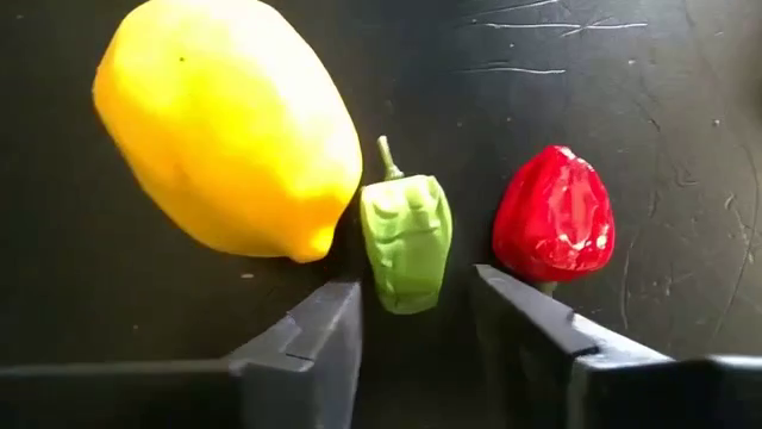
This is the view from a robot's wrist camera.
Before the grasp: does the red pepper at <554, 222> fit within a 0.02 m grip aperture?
No
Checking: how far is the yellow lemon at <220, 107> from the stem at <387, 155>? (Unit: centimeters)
5.7 cm
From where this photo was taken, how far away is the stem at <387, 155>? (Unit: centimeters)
12.0 cm
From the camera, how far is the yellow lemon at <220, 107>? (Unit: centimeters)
7.3 cm
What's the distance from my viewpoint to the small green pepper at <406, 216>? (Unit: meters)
0.093 m
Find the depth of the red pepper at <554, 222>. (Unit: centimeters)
10.4 cm
